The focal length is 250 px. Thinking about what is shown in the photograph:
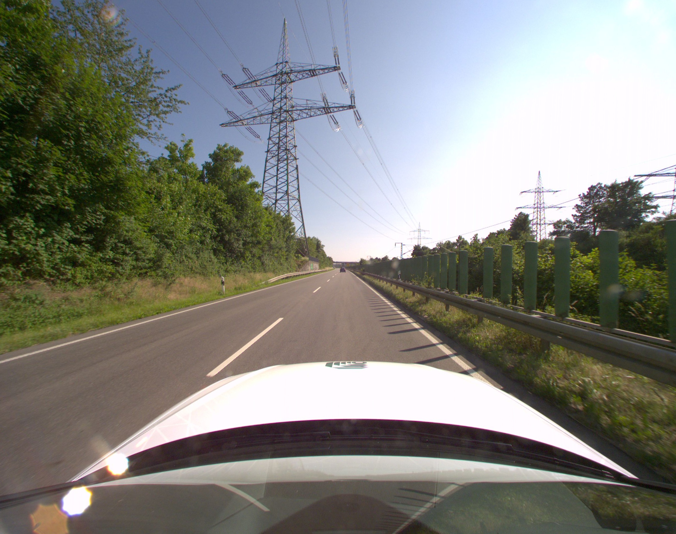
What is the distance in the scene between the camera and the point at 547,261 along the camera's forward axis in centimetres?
762

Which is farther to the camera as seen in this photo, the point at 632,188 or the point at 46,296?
the point at 632,188

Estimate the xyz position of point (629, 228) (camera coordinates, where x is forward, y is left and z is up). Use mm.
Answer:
(36716, -41655, 5310)

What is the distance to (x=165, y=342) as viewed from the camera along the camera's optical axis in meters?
5.22

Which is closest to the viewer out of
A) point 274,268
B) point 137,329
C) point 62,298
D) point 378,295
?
point 137,329

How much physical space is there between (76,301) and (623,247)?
47.4m

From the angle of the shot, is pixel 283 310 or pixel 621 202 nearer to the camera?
pixel 283 310

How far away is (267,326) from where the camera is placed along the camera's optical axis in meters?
6.68

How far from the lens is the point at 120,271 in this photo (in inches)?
440

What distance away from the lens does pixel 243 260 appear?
2528 centimetres

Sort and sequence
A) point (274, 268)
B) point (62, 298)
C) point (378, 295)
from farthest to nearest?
point (274, 268), point (378, 295), point (62, 298)

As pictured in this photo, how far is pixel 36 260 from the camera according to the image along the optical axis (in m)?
8.82

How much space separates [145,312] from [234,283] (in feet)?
36.7

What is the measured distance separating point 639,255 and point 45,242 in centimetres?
4612

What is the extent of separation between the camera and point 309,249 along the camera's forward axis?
69.4 m

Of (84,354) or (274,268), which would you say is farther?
(274,268)

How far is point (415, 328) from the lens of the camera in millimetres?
6451

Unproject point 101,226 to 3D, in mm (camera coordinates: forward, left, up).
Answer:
(10659, 10178, 1612)

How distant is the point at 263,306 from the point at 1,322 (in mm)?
6465

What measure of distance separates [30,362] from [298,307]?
261 inches

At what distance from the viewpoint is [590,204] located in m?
44.8

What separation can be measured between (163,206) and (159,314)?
9.75 metres

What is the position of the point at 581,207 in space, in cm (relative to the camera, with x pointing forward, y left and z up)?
(4584, -4329, 1042)
